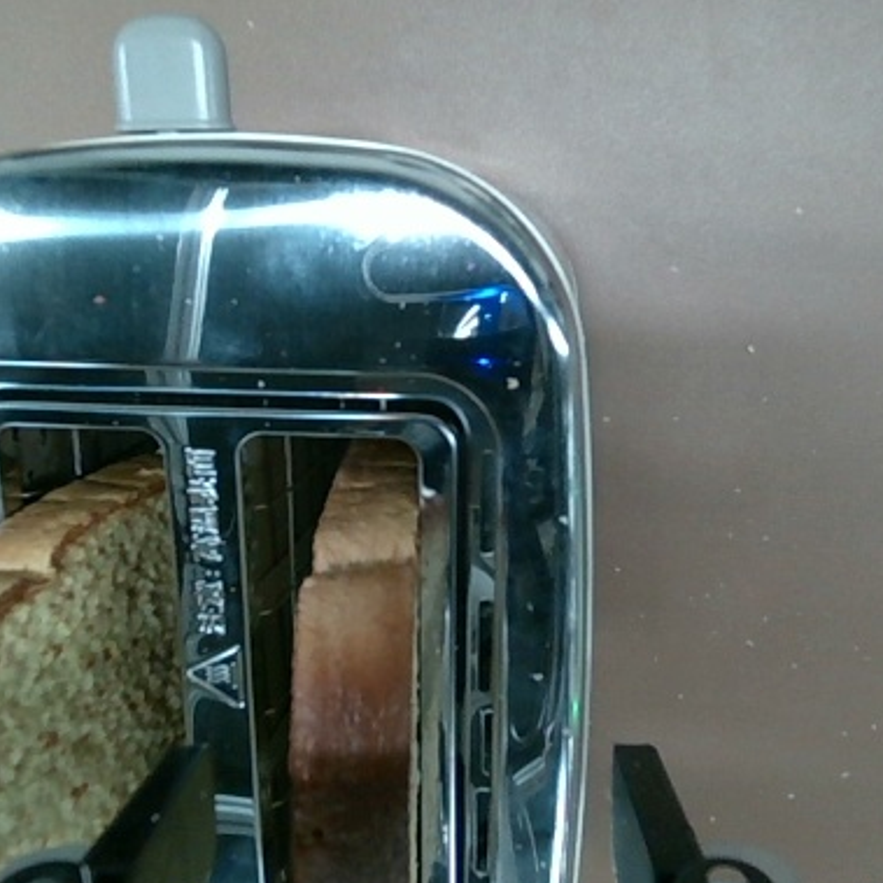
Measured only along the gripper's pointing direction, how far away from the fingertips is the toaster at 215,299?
approx. 1.4 centimetres

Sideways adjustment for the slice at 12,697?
left 7.5 centimetres

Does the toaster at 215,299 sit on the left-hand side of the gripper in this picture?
yes

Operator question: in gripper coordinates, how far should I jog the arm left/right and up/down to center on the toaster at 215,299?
left 3.7 centimetres, up 8.8 centimetres

